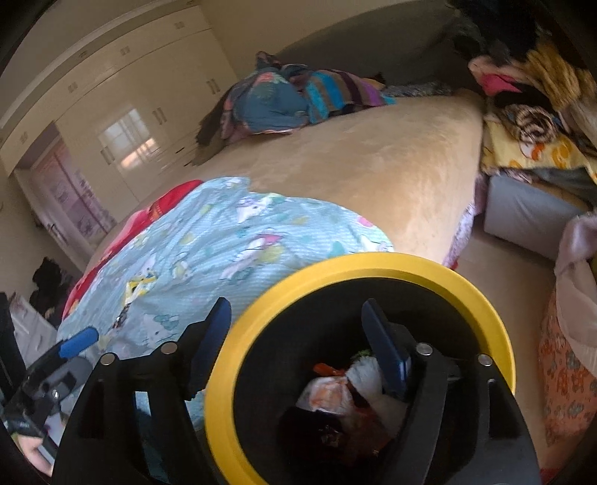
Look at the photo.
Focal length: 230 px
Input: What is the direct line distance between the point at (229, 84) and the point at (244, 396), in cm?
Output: 336.7 cm
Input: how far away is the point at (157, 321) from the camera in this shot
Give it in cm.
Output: It's roughly 29.5 cm from the lens.
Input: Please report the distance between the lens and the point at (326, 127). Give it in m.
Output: The depth is 0.837 m.
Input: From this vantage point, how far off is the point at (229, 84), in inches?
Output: I'd estimate 97.0 in.
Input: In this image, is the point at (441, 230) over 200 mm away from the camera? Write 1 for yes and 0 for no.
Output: 1
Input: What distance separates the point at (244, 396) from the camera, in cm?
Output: Approximately 20.0 cm.
